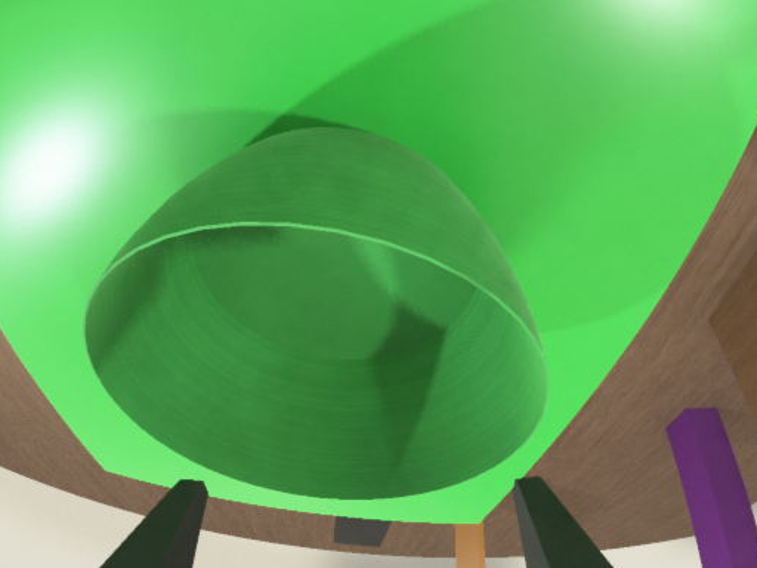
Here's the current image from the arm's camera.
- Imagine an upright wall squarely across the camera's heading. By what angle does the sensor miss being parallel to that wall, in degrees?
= 47
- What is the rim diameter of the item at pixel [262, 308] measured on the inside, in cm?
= 18.5
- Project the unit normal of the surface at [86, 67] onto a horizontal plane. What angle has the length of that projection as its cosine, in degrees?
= 90
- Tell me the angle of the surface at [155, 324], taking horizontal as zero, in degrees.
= 80
